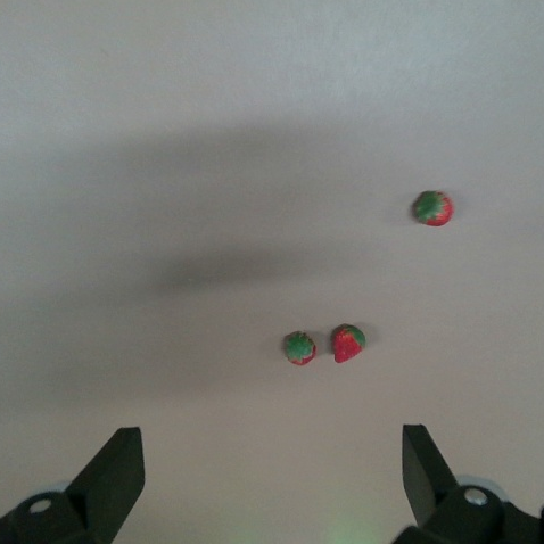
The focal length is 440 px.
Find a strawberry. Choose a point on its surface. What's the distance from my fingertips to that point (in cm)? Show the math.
Where the fingertips would meet: at (273, 433), depth ≈ 16.4 cm
Strawberry: at (431, 207), depth ≈ 40.0 cm
Ahead = object depth − fingertip depth = 40.0 − 16.4 = 23.6 cm
Right of the fingertips ≈ 12.9 cm
Down from the fingertips ≈ -11.9 cm
Total distance = √(ahead² + right² + down²) = √(23.6² + 12.9² + (-11.9)²) = 29.4 cm
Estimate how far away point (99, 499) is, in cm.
11.7
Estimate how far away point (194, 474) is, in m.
0.55
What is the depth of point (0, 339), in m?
0.48
